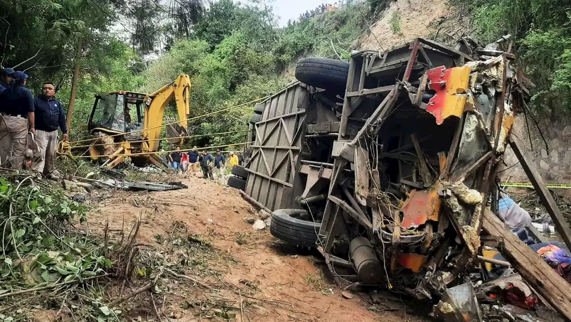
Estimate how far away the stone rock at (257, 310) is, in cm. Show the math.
Edges: (249, 306), (268, 313)
Physical size ≈ 20.0 cm
Size in pixels = √((268 - 249)² + (313 - 306)²) = 20 px
Focal length ≈ 360 px
Depth = focal length · physical size / size in pixels = 360 · 20.0 / 20 = 360.0 cm
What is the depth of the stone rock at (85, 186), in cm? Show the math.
Edges: (76, 182), (90, 191)
Physical size ≈ 32.5 cm
Size in pixels = √((90 - 76)² + (191 - 182)²) = 17 px
Depth = focal length · physical size / size in pixels = 360 · 32.5 / 17 = 688.2 cm
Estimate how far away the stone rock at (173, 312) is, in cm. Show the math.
Edges: (165, 313), (182, 313)
Physical size ≈ 14.5 cm
Size in pixels = 182 - 165 = 17 px
Depth = focal length · physical size / size in pixels = 360 · 14.5 / 17 = 307.1 cm
